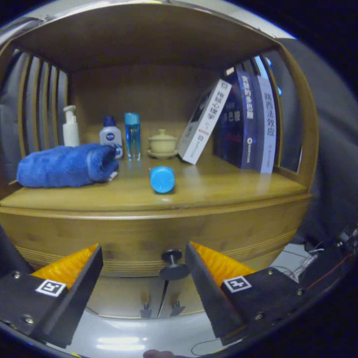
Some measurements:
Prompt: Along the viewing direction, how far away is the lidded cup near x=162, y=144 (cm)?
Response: about 39.8 centimetres

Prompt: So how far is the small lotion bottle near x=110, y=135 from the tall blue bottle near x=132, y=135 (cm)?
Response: about 6.1 centimetres

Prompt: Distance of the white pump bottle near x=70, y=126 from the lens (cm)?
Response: about 32.5 centimetres

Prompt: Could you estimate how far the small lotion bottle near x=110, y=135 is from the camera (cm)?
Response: about 38.7 centimetres

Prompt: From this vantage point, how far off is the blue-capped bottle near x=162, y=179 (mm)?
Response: about 197 millimetres

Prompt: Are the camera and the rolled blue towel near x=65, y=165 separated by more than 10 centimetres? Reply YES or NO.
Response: YES

